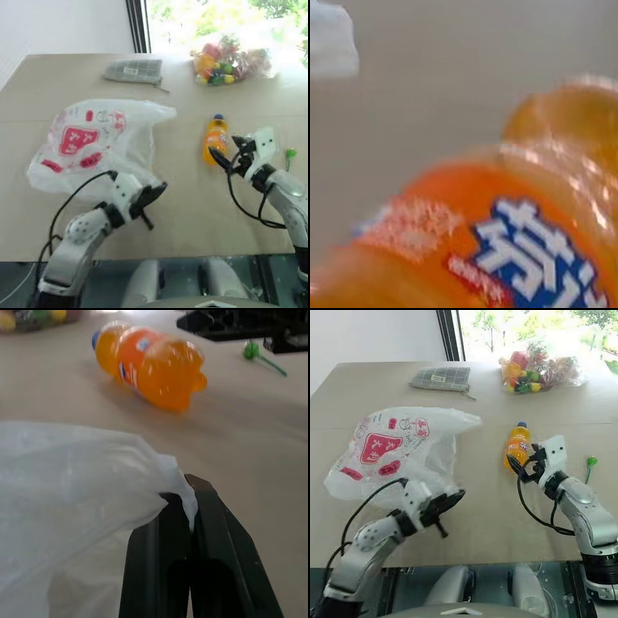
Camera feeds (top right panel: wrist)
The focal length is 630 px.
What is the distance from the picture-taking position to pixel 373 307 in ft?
0.370

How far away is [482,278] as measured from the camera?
0.399ft

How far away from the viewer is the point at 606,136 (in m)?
0.170

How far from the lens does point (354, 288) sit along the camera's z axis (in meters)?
0.116

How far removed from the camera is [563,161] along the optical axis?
0.157 meters

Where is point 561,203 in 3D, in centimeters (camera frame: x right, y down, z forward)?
(2.1, 1.1, 14.1)

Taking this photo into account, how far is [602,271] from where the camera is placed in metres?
0.138

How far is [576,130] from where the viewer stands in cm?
17.3

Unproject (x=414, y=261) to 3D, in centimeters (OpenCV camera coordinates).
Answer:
(-1.0, 2.1, 12.2)

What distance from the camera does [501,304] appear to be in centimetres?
12.0

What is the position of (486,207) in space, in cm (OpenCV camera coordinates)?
(0.4, 1.1, 13.5)

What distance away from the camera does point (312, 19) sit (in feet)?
0.856
